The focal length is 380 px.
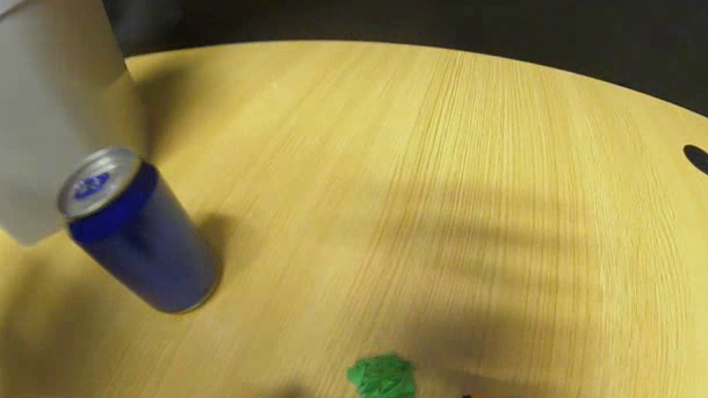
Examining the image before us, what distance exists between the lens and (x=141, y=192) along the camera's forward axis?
147 mm

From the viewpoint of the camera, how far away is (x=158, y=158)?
317 mm

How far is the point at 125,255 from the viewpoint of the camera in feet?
0.491

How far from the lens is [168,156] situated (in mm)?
316

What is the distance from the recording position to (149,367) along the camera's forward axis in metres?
0.173
